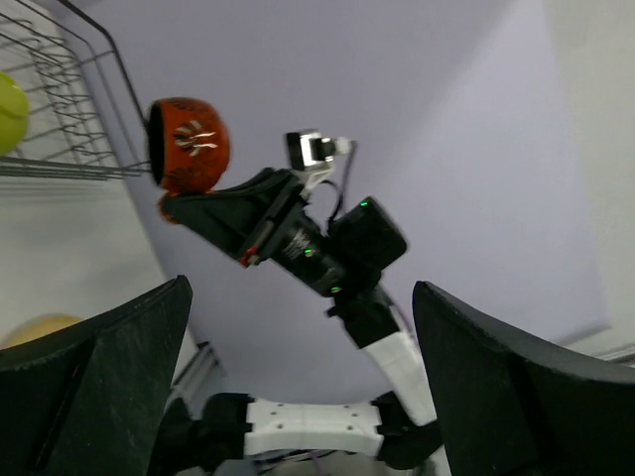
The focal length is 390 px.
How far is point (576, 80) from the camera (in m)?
0.758
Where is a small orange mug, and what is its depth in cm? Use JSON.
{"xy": [189, 136], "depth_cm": 31.7}
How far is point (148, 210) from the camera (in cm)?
80.1
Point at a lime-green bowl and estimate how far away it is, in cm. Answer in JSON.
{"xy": [18, 124], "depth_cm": 43.0}
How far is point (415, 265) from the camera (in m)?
0.820
